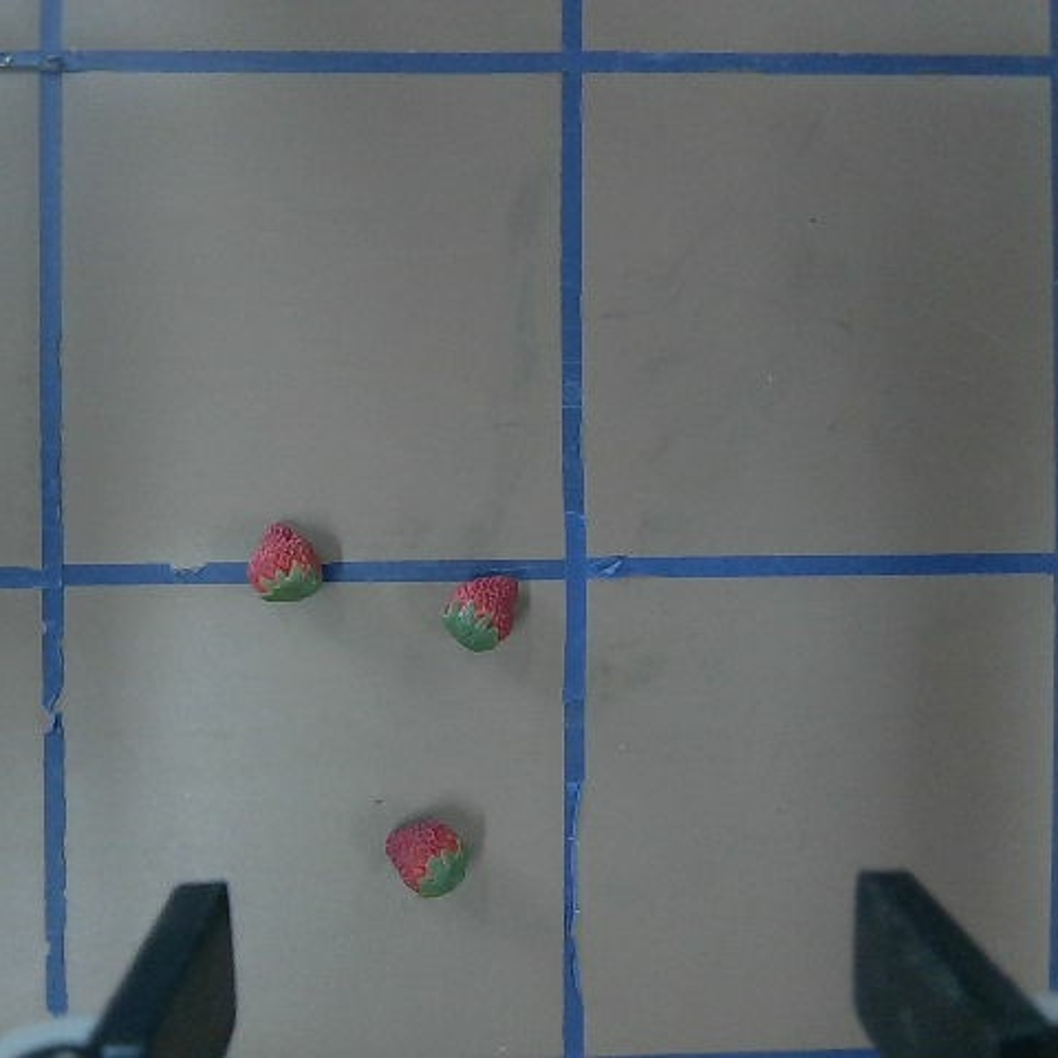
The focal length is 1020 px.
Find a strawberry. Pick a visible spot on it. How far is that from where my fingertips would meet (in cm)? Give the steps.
Where the fingertips would meet: at (537, 901), depth ≈ 16.0 cm
Strawberry: at (287, 574), depth ≈ 44.9 cm
Ahead = object depth − fingertip depth = 44.9 − 16.0 = 28.9 cm
Right of the fingertips ≈ -8.8 cm
Down from the fingertips ≈ -4.0 cm
Straight-line distance = √(ahead² + right² + down²) = √(28.9² + (-8.8)² + (-4.0)²) = 30.5 cm
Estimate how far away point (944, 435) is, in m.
0.486
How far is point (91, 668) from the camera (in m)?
0.476
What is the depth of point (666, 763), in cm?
48.6
